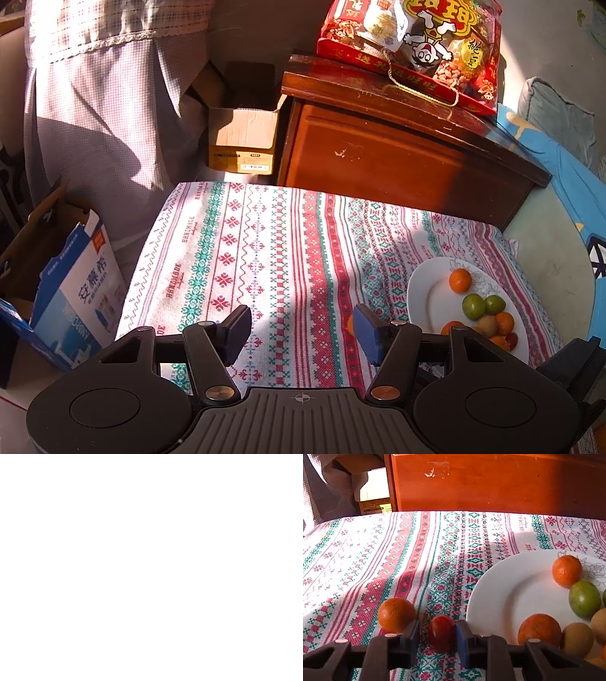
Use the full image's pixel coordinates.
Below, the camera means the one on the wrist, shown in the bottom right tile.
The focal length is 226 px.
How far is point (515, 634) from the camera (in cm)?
16.0
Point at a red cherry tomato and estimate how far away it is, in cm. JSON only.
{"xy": [441, 633], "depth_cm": 14.5}
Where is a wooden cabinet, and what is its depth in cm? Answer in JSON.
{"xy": [516, 469], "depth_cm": 28.8}
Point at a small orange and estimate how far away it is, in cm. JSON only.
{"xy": [395, 614], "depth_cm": 15.0}
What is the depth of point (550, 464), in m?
0.269
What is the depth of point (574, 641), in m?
0.127
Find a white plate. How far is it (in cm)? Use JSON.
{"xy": [503, 593], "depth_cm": 19.1}
